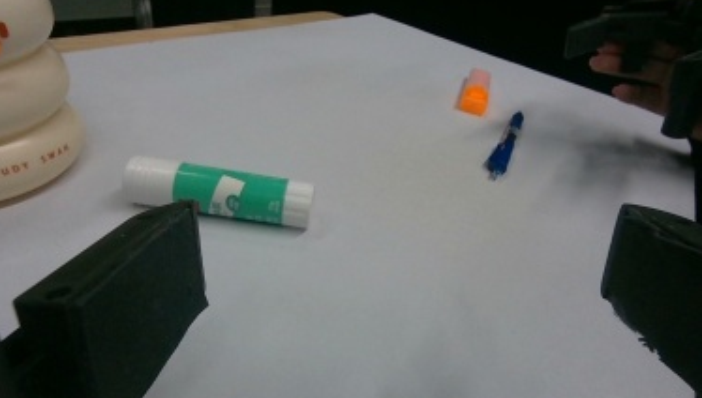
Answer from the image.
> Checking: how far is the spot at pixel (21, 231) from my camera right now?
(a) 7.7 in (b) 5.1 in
(a)
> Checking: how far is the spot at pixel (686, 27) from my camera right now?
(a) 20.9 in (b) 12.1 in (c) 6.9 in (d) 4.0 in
(b)
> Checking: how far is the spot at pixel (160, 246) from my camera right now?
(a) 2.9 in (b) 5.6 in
(a)
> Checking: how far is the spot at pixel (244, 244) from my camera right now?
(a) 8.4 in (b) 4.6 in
(a)
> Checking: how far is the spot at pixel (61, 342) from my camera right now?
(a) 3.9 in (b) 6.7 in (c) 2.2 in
(c)
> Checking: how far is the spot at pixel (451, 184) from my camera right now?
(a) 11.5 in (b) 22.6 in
(a)
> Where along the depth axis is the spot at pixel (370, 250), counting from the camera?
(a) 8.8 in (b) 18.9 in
(a)
